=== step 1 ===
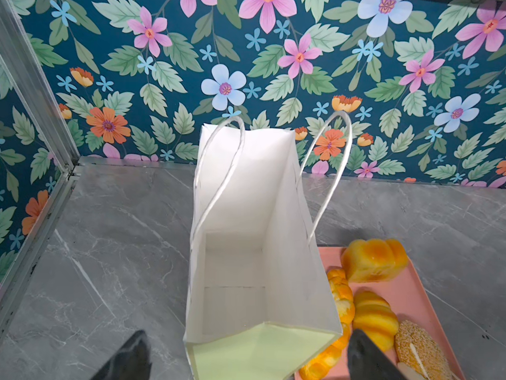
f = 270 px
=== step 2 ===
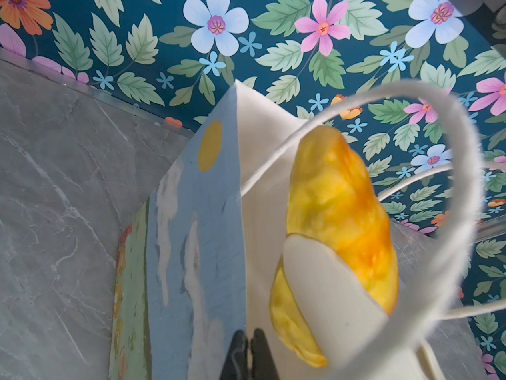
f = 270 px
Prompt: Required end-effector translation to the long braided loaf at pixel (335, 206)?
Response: Right by 36 mm, up by 33 mm, forward by 35 mm.

